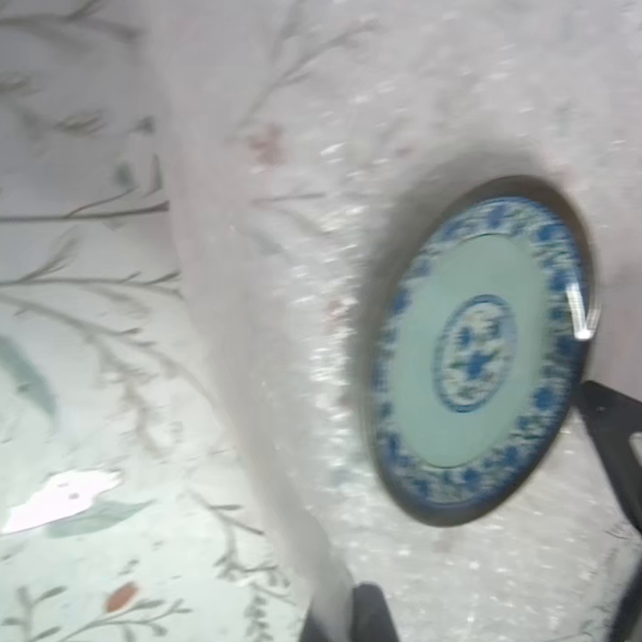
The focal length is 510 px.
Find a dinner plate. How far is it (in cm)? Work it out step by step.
Position in the image: (478, 357)
Edges: (455, 523), (500, 178)
Apparent size = √((500 − 455)² + (523 − 178)²) = 348 px
Real size ≈ 14.8 cm
Distance from the camera = focal length × real size ÷ apparent size = 510 × 14.8 ÷ 348 = 21.7 cm
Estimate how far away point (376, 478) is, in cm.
21.8
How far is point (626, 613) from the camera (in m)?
0.43
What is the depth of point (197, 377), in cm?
16.6
